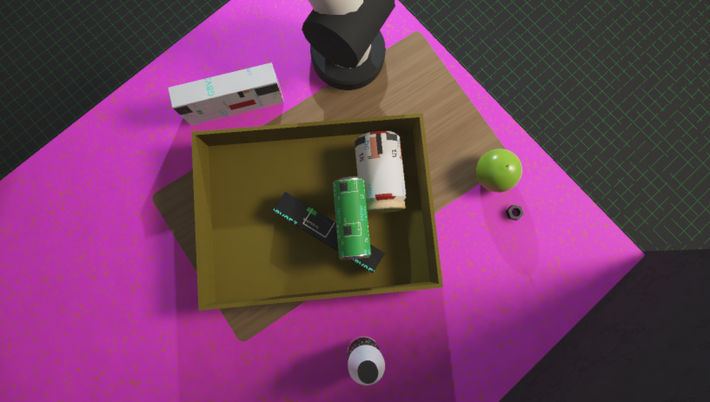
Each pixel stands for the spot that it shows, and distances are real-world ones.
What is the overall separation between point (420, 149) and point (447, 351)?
36.3 cm

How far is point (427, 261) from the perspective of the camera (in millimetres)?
782

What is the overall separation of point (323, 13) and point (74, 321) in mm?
678

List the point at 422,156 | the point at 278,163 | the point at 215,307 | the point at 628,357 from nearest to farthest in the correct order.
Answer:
the point at 628,357, the point at 215,307, the point at 422,156, the point at 278,163

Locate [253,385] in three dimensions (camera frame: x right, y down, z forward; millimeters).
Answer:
(-178, 324, 748)

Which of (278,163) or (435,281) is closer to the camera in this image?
(435,281)

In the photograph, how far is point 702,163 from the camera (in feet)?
5.35

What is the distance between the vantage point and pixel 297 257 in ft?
2.55

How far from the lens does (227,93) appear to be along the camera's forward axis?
723mm

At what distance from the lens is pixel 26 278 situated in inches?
29.99

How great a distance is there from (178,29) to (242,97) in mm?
1121

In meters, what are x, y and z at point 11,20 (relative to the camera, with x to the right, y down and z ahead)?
(-1.310, -0.690, 1.630)

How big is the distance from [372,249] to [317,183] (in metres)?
0.16

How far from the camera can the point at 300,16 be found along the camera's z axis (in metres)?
0.85

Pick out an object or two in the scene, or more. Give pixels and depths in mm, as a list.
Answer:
- can (351, 218): 691 mm
- bottle (365, 360): 636 mm
- box (227, 95): 725 mm

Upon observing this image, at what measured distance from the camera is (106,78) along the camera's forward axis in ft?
5.28

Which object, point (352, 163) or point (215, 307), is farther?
point (352, 163)

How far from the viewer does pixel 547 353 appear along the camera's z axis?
2.523ft
